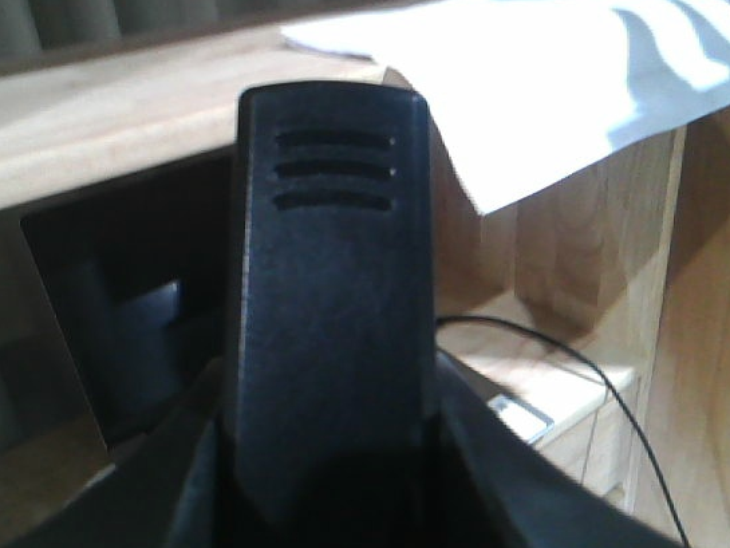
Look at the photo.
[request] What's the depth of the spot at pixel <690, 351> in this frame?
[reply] Approx. 628 mm
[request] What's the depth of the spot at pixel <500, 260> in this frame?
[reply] Approx. 752 mm
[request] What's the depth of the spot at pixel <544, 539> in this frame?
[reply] Approx. 70 mm
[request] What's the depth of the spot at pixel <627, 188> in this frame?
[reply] Approx. 584 mm
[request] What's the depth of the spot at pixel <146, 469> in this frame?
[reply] Approx. 82 mm
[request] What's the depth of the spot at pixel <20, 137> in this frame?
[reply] Approx. 269 mm
